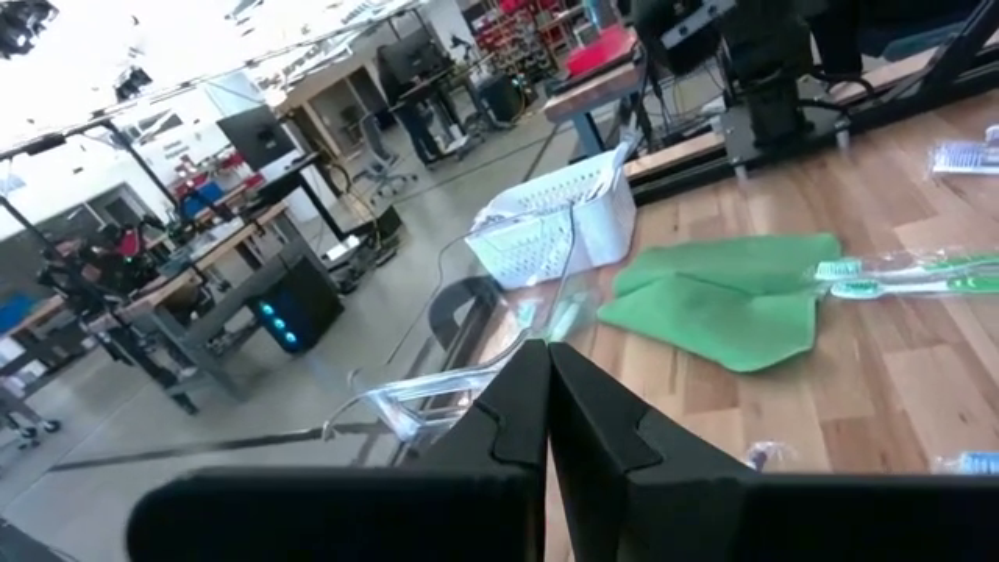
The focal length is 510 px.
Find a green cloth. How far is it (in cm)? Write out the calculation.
Pixel: (720, 295)
Edges: (601, 307), (815, 301)
Apparent size = sqrt((815 - 601)**2 + (307 - 301)**2) = 214 px
Real size ~ 18.4 cm
Distance = focal length * real size / apparent size = 510 * 18.4 / 214 = 43.9 cm
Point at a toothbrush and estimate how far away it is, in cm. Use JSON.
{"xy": [862, 289], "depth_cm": 36.7}
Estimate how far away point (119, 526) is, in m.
2.515
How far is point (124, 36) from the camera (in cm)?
432.7
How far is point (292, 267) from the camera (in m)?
3.331
